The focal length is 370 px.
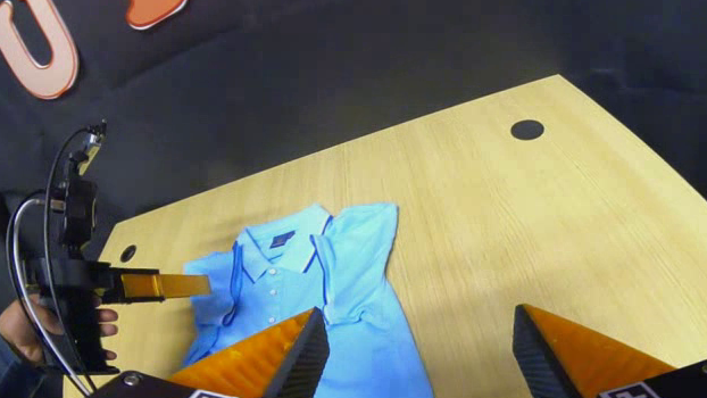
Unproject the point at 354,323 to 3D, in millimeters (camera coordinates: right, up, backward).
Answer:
(-3, -153, -375)

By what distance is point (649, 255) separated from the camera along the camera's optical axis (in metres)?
0.280

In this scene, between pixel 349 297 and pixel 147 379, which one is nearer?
pixel 147 379

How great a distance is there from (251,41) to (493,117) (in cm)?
40.8

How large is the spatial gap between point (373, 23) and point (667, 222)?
1.605ft

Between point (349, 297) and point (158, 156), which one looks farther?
point (158, 156)

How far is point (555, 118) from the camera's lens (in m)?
0.490

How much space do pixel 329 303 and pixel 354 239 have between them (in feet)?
0.344

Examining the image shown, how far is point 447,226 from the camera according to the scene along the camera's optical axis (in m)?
0.429

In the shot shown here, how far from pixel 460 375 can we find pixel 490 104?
497 millimetres

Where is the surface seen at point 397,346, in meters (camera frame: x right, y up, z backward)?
(0.038, -0.168, -0.336)

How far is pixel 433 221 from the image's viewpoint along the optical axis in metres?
0.446

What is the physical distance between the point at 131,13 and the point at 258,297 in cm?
49.6

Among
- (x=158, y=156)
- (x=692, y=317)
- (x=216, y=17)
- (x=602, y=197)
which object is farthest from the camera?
(x=158, y=156)

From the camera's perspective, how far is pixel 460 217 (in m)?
0.431

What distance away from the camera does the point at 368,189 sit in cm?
54.1

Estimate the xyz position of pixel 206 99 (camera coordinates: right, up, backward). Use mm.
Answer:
(-249, 177, -549)

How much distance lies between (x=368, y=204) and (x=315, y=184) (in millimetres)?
124

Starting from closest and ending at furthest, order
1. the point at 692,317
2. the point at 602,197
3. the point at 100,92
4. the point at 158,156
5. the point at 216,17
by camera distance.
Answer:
the point at 692,317 → the point at 602,197 → the point at 216,17 → the point at 100,92 → the point at 158,156

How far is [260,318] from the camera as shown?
0.426 m

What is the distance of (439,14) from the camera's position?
0.459 meters

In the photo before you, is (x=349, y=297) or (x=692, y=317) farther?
(x=349, y=297)

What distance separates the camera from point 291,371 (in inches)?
4.17
